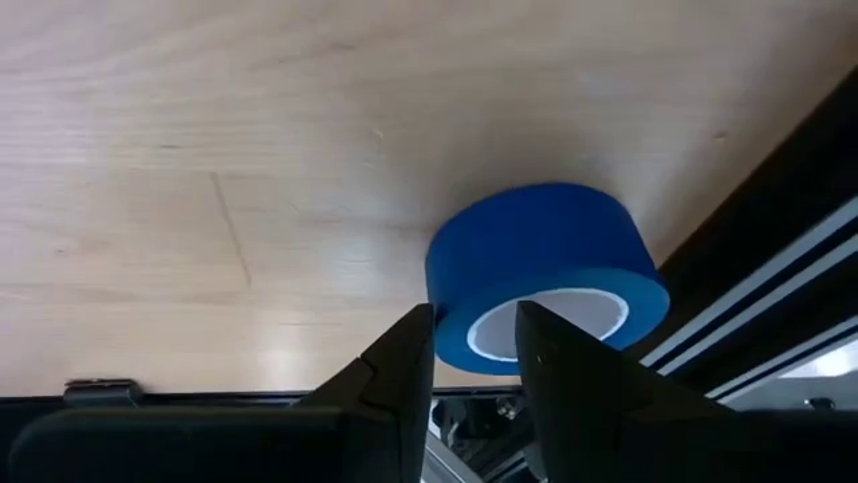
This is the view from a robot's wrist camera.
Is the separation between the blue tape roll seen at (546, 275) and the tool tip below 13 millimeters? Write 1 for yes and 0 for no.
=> 0
